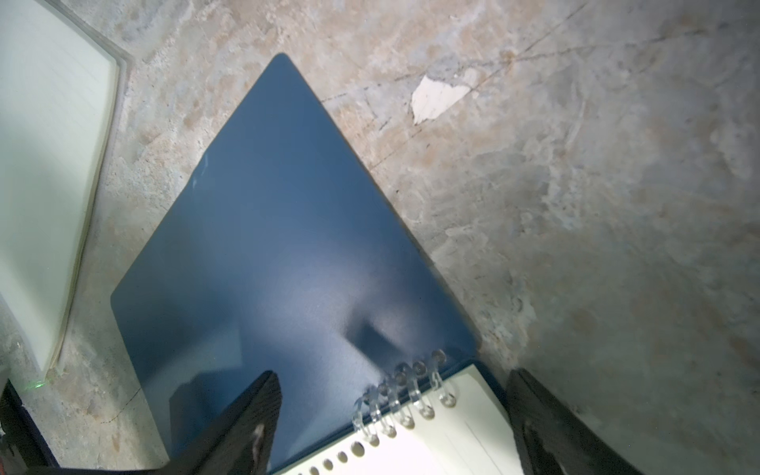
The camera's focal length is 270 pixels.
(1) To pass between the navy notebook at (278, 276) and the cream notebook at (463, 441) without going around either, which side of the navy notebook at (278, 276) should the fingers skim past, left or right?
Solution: Right
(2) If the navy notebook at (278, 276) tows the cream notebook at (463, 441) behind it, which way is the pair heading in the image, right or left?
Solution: Left
